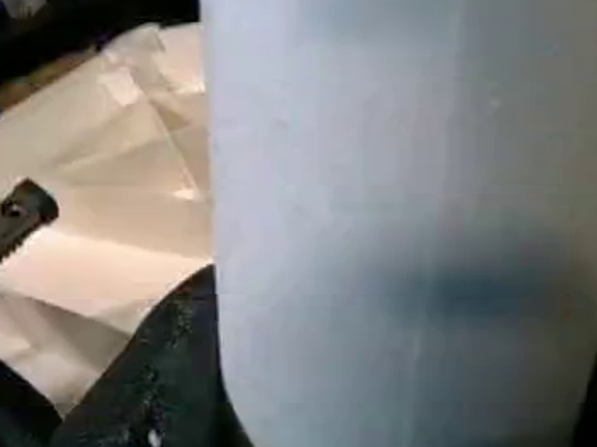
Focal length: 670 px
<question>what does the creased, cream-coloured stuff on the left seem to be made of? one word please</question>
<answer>paper</answer>
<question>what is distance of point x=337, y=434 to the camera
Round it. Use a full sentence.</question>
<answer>The estimated depth of point x=337, y=434 from the camera is 6 centimeters.</answer>
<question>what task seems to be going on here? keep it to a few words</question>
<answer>unclear, maybe handling a whitish object</answer>
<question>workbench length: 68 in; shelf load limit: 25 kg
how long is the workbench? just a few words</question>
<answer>68 in</answer>
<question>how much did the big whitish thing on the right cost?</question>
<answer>can't tell its price from a photo.</answer>
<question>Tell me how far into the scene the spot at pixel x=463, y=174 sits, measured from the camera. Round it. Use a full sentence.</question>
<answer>From where the picture was taken, the spot at pixel x=463, y=174 is about 5 centimeters away.</answer>
